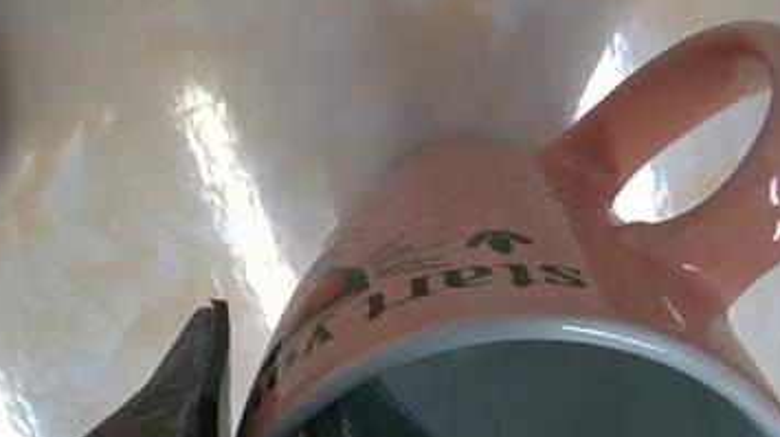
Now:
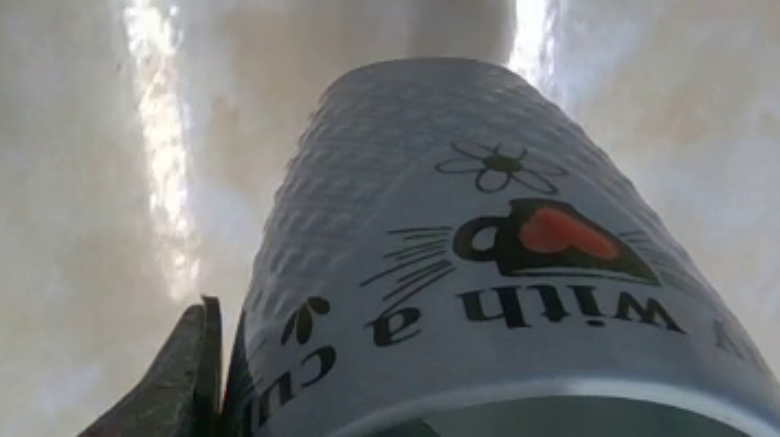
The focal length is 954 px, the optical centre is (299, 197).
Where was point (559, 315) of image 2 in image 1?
moved
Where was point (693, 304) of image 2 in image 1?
moved
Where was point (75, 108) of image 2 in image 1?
out of view
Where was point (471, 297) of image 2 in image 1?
moved
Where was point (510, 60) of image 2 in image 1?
out of view
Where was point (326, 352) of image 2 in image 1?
on the gripper
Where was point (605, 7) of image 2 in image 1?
out of view
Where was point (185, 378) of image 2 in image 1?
on the gripper
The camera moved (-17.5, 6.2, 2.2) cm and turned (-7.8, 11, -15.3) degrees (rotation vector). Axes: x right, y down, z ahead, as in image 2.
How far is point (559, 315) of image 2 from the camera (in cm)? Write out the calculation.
In image 1: it moved, so can't triangulate
Depth by eye ≈ 9.0 cm
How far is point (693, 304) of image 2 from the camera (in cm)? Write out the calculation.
In image 1: it moved, so can't triangulate
Depth by eye ≈ 9.8 cm
